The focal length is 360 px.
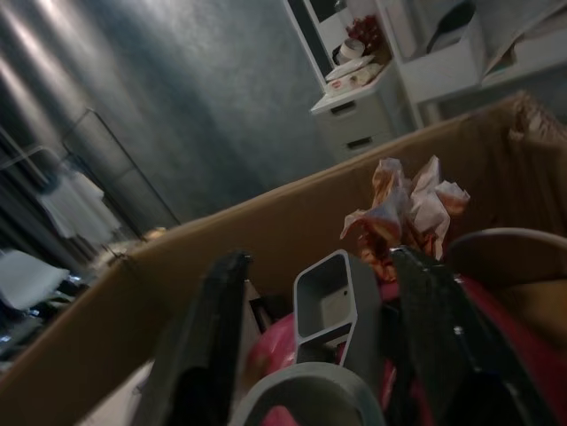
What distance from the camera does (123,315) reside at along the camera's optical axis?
2.693 feet

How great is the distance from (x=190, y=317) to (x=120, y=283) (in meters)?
0.839

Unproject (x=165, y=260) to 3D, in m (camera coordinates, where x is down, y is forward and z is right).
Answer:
(0.111, 0.826, -0.278)

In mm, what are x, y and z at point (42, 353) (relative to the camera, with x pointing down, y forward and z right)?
(312, 791, -537)

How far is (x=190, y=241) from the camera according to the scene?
2.664 feet

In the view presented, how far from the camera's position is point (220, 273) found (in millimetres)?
88

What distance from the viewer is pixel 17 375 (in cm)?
76.2

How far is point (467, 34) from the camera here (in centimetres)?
145.5

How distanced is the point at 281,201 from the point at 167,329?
71.5 cm

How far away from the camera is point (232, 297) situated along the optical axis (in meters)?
0.082

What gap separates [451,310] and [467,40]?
5.600 feet

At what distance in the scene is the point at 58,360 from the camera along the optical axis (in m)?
0.802

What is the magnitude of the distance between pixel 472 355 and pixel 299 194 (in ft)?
2.350

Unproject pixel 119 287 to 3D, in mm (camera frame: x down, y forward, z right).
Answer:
(171, 819, -381)

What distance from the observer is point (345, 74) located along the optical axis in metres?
1.778

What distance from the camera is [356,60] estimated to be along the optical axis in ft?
6.035

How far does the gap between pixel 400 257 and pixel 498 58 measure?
1.856 metres
